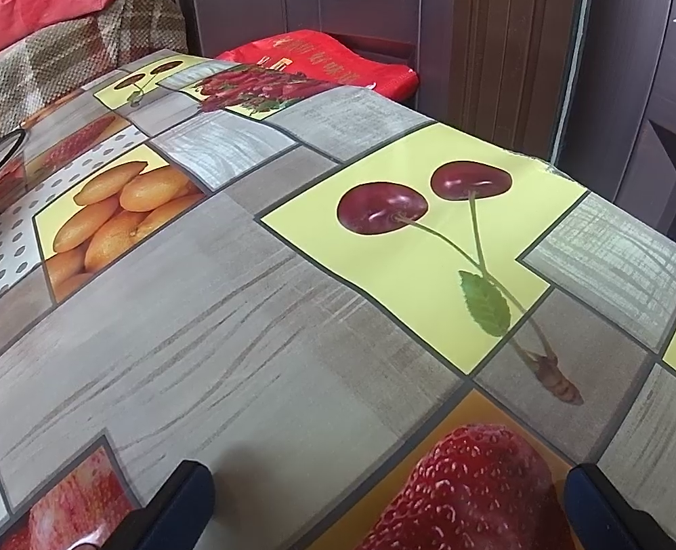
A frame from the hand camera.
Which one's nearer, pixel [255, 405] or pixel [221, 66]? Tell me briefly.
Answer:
The nearer one is pixel [255, 405].
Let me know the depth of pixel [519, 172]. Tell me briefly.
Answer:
Approximately 19.0cm.
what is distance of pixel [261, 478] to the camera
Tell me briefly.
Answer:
Somewhere near 10.5cm.
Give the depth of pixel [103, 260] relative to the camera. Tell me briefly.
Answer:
The camera is 18.6cm from pixel [103, 260].
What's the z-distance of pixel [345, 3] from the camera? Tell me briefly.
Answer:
Approximately 57.2cm.
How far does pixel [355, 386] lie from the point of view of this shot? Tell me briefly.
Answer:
I'd say 12.2cm.
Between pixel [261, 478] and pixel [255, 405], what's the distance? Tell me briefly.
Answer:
Looks like 2.4cm.
